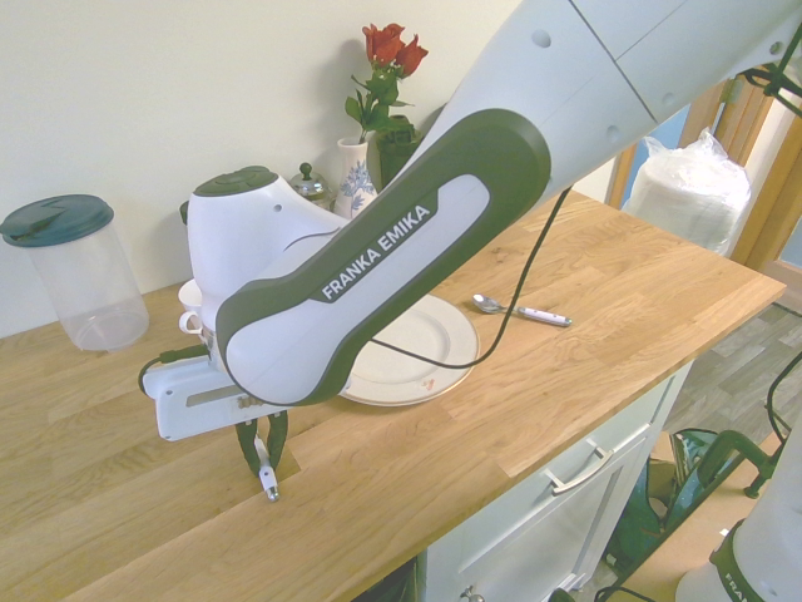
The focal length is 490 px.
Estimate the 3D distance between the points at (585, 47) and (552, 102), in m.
0.03
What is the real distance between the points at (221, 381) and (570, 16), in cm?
40.7
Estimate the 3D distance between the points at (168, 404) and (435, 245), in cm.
32.6
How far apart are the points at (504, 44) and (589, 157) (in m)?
0.08
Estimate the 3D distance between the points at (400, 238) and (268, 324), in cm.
10.1
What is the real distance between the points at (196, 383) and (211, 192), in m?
0.19
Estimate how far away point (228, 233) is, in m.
0.38
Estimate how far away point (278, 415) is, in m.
0.54
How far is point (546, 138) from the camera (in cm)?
26.0
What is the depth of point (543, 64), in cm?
25.6
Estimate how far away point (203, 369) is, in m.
0.47
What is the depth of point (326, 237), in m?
0.39
